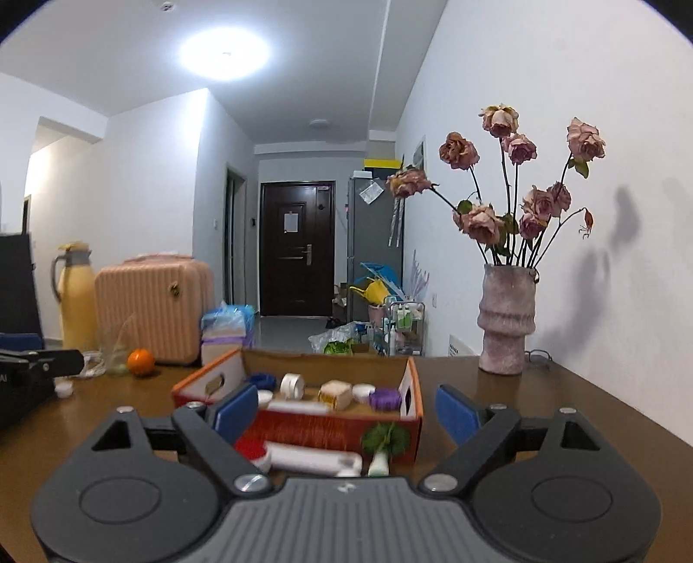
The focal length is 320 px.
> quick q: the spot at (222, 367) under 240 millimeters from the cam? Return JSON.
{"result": false}
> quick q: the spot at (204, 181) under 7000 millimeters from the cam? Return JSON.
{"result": true}
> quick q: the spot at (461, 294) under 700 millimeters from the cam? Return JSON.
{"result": false}
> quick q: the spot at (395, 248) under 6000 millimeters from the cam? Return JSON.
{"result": true}
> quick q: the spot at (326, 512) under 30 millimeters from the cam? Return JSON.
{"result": false}
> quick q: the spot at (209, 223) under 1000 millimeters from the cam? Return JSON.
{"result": false}
